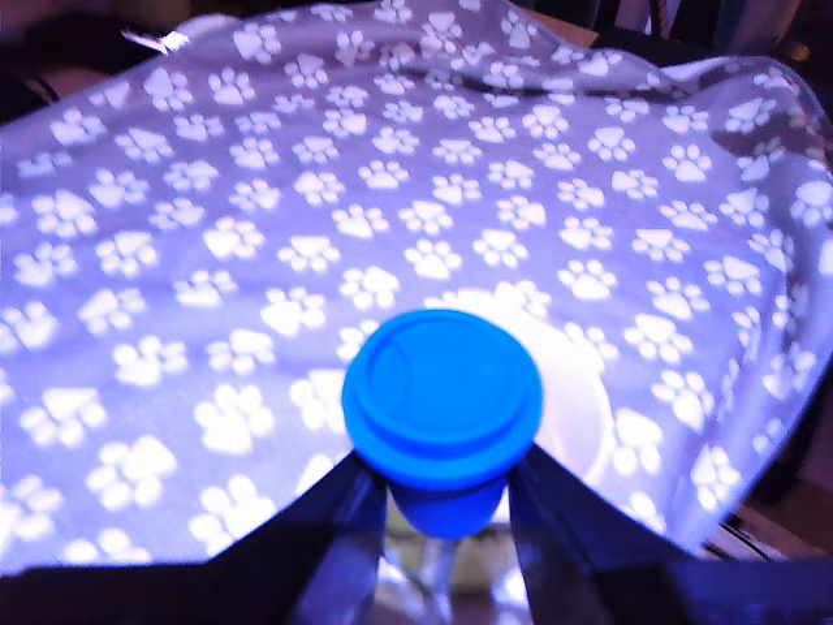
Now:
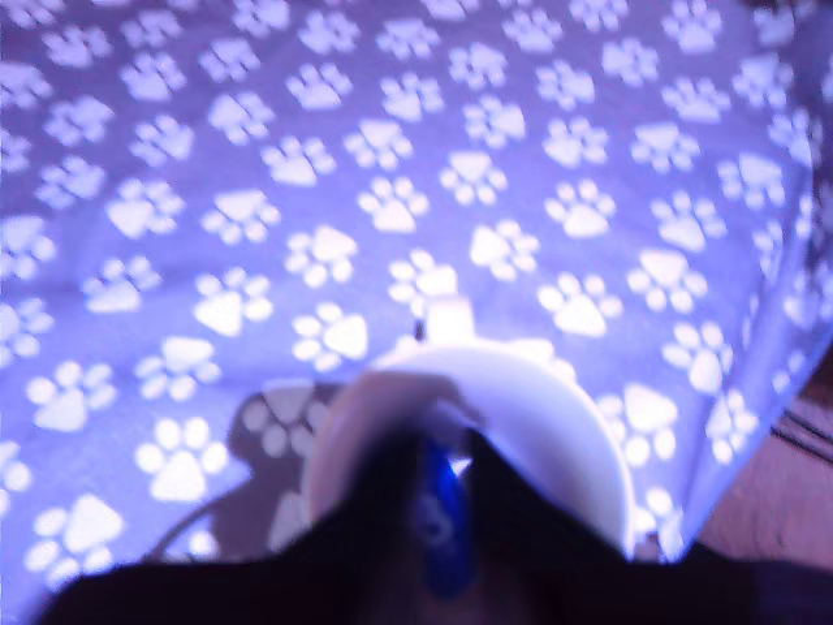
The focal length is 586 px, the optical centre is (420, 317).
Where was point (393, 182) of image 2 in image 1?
[434, 244]
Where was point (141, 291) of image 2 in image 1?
[221, 293]
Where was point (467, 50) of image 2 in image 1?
[504, 164]
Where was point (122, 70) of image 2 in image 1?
[231, 147]
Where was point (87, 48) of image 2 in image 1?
[206, 129]
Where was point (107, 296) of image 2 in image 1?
[193, 293]
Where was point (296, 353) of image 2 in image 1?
[339, 353]
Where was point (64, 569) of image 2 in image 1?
[117, 490]
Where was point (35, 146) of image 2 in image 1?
[153, 188]
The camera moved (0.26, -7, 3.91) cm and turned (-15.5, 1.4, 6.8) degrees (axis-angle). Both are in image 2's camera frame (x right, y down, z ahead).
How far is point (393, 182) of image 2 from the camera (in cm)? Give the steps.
In image 1: (434, 244)
Lens distortion: small
With the camera's turn undone = (434, 244) rotated by (15.5, -1.4, -6.8) degrees = (401, 73)
Disparity in y = 73 − 182 = -109 px
Pixels from centre = 73 − 317 = -244 px
Depth = (focal length × move down − pixels from centre × move ahead) ÷ disparity = (586 × (-7) − (-244) × 3.91) ÷ (-109) = (-4102 − (-954.04)) ÷ (-109) = -3147.96 ÷ (-109) = 28.9 cm
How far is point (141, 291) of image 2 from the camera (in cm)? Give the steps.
In image 1: (221, 293)
Lens distortion: small
With the camera's turn undone = (221, 293) rotated by (15.5, -1.4, -6.8) degrees = (184, 154)
Disparity in y = 154 − 291 = -137 px
Pixels from centre = 154 − 317 = -163 px
Depth = (focal length × move down − pixels from centre × move ahead) ÷ disparity = (586 × (-7) − (-163) × 3.91) ÷ (-137) = (-4102 − (-637.33)) ÷ (-137) = -3464.67 ÷ (-137) = 25.3 cm
